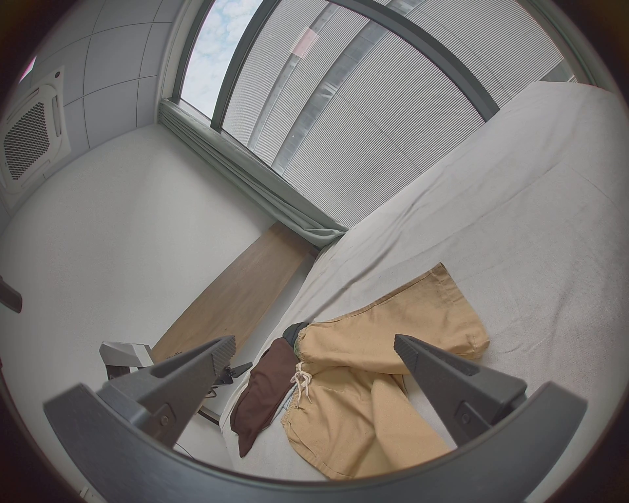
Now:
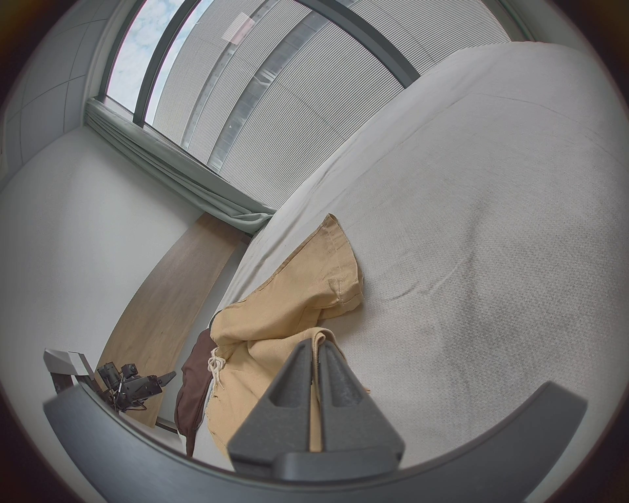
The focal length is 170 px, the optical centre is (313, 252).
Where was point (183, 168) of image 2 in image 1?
[262, 178]
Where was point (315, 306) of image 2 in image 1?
[453, 353]
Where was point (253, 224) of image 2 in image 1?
[324, 239]
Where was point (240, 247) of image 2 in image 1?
[308, 258]
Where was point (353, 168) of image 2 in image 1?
[453, 213]
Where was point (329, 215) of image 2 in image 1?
[440, 264]
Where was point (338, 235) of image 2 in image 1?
[451, 287]
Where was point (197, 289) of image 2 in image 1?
[265, 294]
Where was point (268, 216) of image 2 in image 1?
[340, 233]
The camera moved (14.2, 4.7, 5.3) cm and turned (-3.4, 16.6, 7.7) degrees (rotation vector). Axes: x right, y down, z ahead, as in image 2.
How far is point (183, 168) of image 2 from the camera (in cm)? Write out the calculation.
Same point in image 1: (262, 178)
Lens distortion: too large to triangulate
Depth ≈ 98.5 cm
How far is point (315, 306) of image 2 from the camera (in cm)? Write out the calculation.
Same point in image 1: (453, 353)
Lens distortion: too large to triangulate
Depth ≈ 16.4 cm
